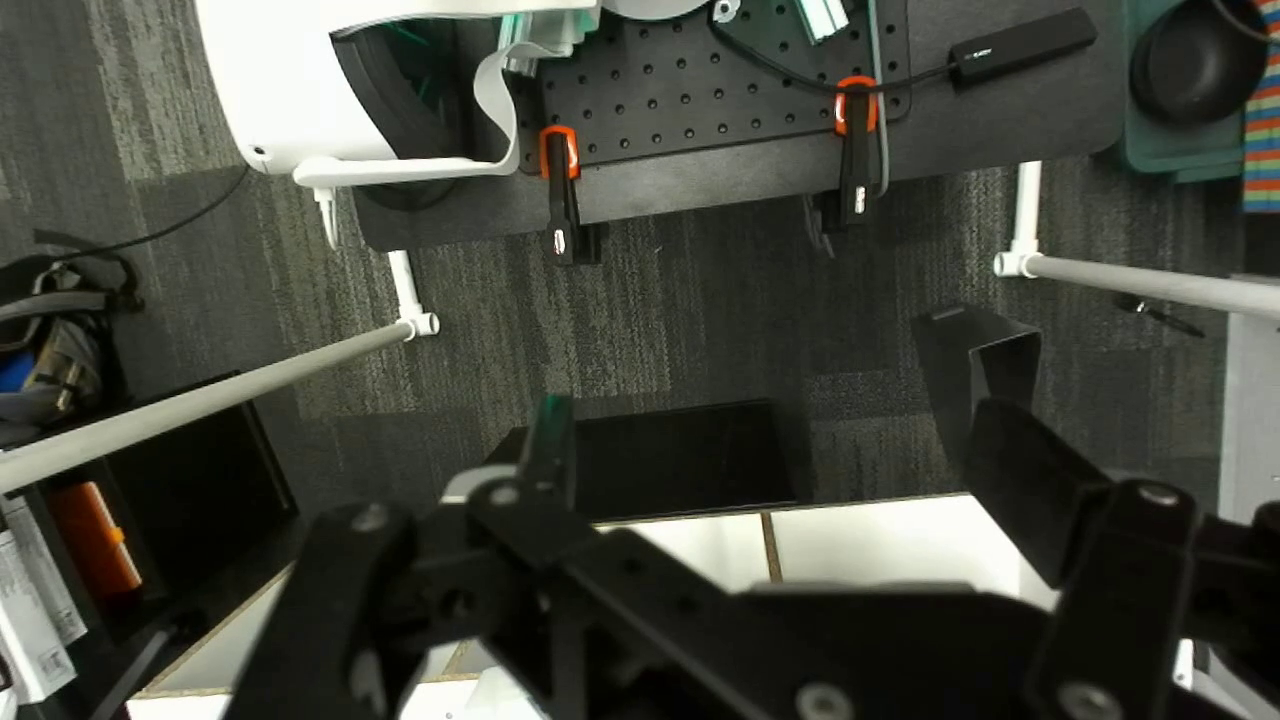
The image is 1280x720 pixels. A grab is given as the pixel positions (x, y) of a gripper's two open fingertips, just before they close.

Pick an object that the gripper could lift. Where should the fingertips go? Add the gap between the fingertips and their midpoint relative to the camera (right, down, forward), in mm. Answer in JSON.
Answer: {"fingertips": [[544, 205], [586, 196]], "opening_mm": 35, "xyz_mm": [-62, -130, 583]}

